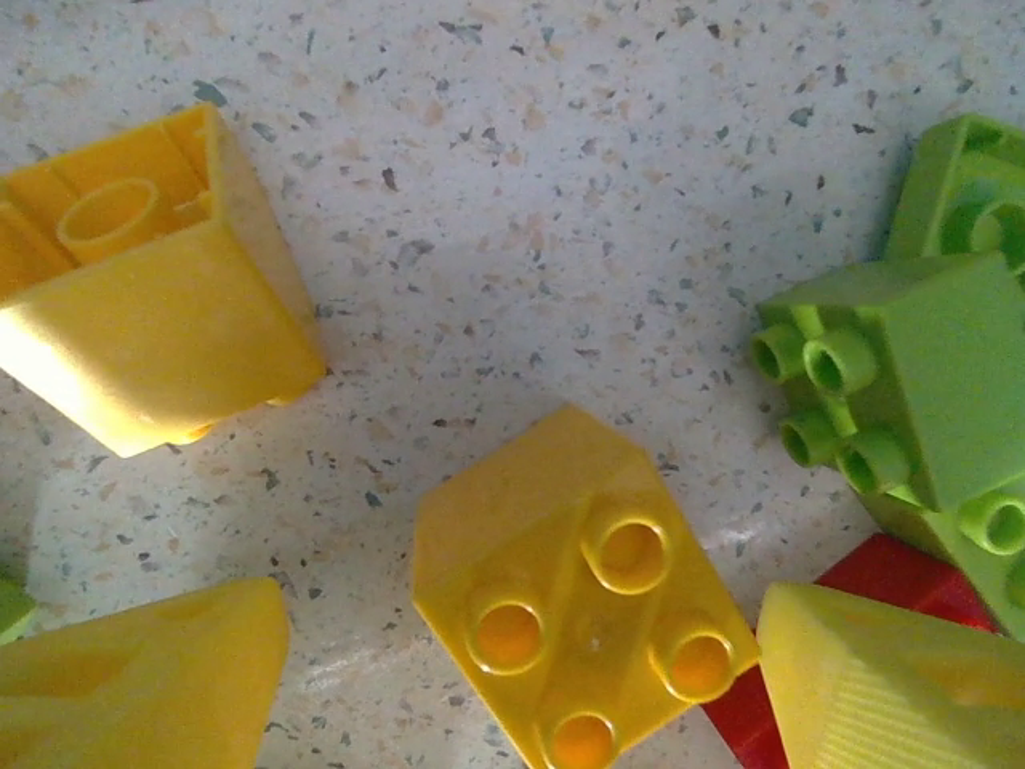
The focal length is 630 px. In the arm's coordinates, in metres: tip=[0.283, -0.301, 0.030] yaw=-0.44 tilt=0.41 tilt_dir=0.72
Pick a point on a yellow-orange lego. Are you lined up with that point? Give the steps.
Yellow-orange lego: pixel (567, 585)
Where the gripper would land: (520, 612)
Offset right in the picture ≈ 0.003 m
Offset up in the picture ≈ 0.012 m
Picture right, in the arm's axes = (cos(yaw), sin(yaw)) = (cos(-0.44), sin(-0.44)) = (0.905, -0.426)
Picture up, in the arm's axes = (-sin(yaw), cos(yaw)) = (0.426, 0.905)
Move = offset right · picture right + offset up · picture up = 0.003 · (0.905, -0.426) + 0.012 · (0.426, 0.905) = (0.008, 0.010) m
Goal = tip + move = (0.283, -0.301) + (0.008, 0.010) = (0.291, -0.291) m
Length of the move = √(0.008² + 0.010²) = 0.013 m
Lined up (within 0.02 m)? 0.013 < 0.02, so yes
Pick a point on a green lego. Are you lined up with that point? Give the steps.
Green lego: pixel (963, 199)
Where the gripper would land: (520, 612)
Offset right in the picture ≈ 0.075 m
Offset up in the picture ≈ 0.064 m
Picture right, in the arm's axes = (cos(yaw), sin(yaw)) = (cos(-0.44), sin(-0.44)) = (0.905, -0.426)
Picture up, in the arm's axes = (-sin(yaw), cos(yaw)) = (0.426, 0.905)
Move = offset right · picture right + offset up · picture up = 0.075 · (0.905, -0.426) + 0.064 · (0.426, 0.905) = (0.095, 0.026) m
Goal = tip + move = (0.283, -0.301) + (0.095, 0.026) = (0.378, -0.275) m
Length of the move = √(0.095² + 0.026²) = 0.098 m
Lined up (within 0.02 m)? 0.098 ≥ 0.02, so no
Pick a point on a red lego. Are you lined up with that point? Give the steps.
Red lego: pixel (884, 569)
Where the gripper would land: (520, 612)
Offset right in the picture ≈ 0.068 m
Offset up in the picture ≈ -0.001 m
Picture right, in the arm's axes = (cos(yaw), sin(yaw)) = (cos(-0.44), sin(-0.44)) = (0.905, -0.426)
Picture up, in the arm's axes = (-sin(yaw), cos(yaw)) = (0.426, 0.905)
Move = offset right · picture right + offset up · picture up = 0.068 · (0.905, -0.426) + (-0.001) · (0.426, 0.905) = (0.061, -0.030) m
Goal = tip + move = (0.283, -0.301) + (0.061, -0.030) = (0.344, -0.331) m
Length of the move = √(0.061² + (-0.030)²) = 0.068 m
Lined up (within 0.02 m)? 0.068 ≥ 0.02, so no
